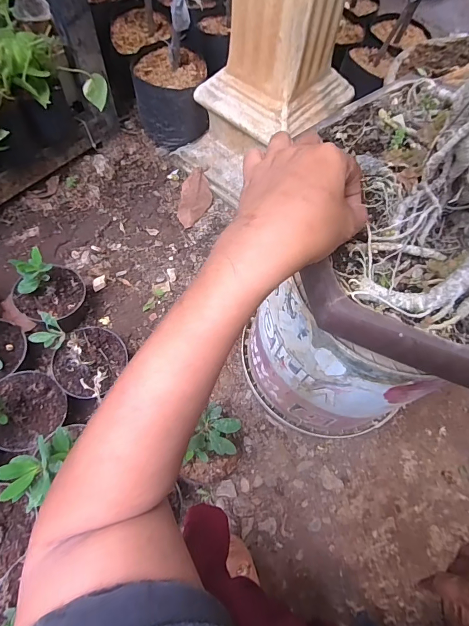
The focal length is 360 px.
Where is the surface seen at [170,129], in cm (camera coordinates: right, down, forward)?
(-15.2, -43.4, 85.6)

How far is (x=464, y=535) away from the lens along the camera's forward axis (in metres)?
0.60

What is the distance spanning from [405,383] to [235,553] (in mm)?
373

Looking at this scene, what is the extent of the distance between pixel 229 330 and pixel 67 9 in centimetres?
75.0

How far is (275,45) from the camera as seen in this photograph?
2.084 ft

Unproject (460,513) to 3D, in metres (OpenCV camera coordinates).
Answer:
(0.385, 0.340, 0.616)

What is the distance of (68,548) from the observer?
8.84 inches

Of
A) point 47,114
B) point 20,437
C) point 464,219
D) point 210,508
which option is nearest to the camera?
point 464,219

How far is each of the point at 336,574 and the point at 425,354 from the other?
49.9cm

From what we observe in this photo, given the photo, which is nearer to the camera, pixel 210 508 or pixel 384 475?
pixel 210 508

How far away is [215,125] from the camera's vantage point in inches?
32.64

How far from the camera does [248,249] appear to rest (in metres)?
0.20

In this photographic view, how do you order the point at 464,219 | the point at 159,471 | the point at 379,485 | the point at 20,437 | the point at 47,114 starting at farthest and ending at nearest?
the point at 47,114 → the point at 379,485 → the point at 20,437 → the point at 464,219 → the point at 159,471

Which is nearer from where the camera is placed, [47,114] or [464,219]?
[464,219]

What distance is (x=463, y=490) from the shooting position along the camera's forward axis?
24.86 inches

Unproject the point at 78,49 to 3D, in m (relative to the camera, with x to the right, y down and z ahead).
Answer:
(-0.303, -0.509, 0.704)

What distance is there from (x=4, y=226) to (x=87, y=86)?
0.34 m

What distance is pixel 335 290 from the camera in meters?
0.27

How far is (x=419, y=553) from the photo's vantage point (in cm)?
58.9

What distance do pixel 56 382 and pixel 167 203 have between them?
1.593ft

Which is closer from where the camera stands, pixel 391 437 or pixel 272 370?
pixel 272 370

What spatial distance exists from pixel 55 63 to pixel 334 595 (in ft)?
3.45

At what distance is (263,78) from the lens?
0.69 meters
